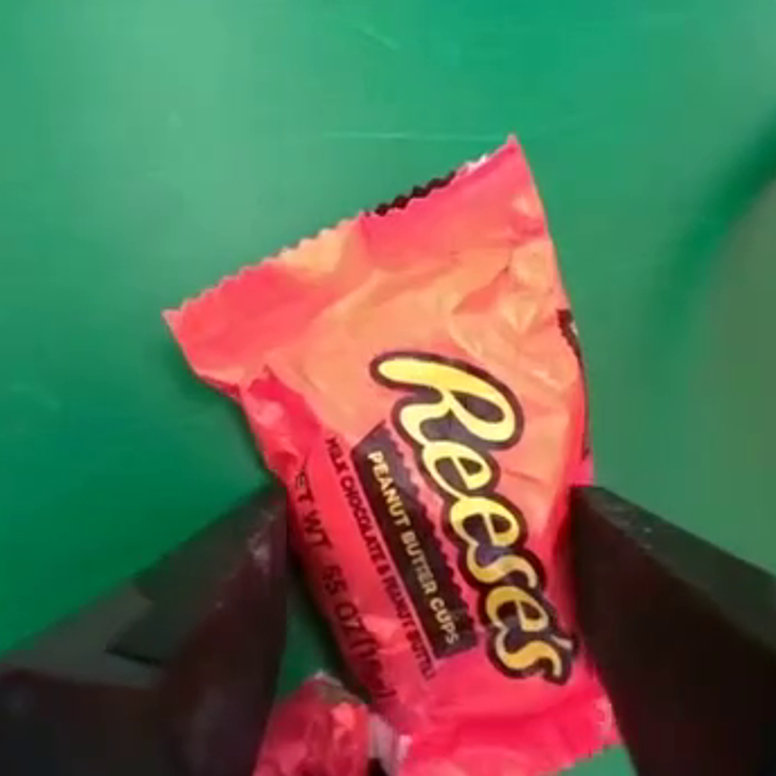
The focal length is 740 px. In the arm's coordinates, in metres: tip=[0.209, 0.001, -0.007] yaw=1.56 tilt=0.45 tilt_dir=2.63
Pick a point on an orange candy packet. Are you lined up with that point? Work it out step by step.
Orange candy packet: at (386, 341)
Where the gripper would land: (429, 528)
Offset right in the picture: about -0.010 m
Offset up in the picture: about 0.025 m
Picture right, in the arm's axes = (cos(yaw), sin(yaw)) = (cos(1.56), sin(1.56)) = (0.011, 1.000)
Picture up, in the arm's axes = (-sin(yaw), cos(yaw)) = (-1.000, 0.011)
Move = offset right * picture right + offset up * picture up = -0.010 * (0.011, 1.000) + 0.025 * (-1.000, 0.011) = (-0.025, -0.010) m
Goal = tip + move = (0.209, 0.001) + (-0.025, -0.010) = (0.184, -0.009) m
Distance to move = sqrt((-0.025)^2 + (-0.010)^2) = 0.027 m
Lined up (within 0.02 m)? 0.027 >= 0.02, so no
